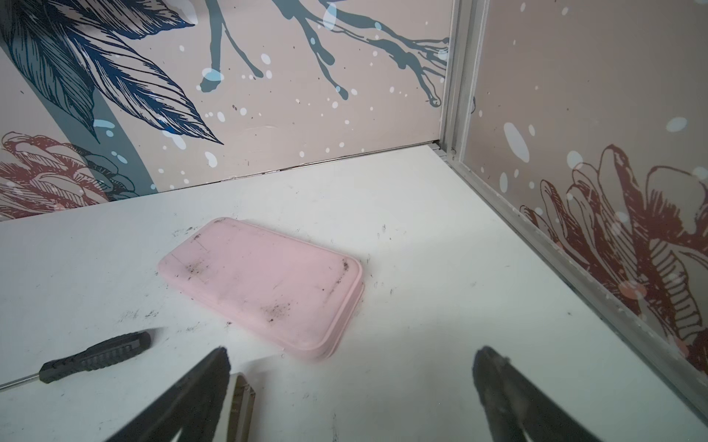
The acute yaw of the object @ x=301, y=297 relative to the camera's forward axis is 59 deg.
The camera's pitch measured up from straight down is 51 deg.
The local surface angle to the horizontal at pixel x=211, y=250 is 0 deg.
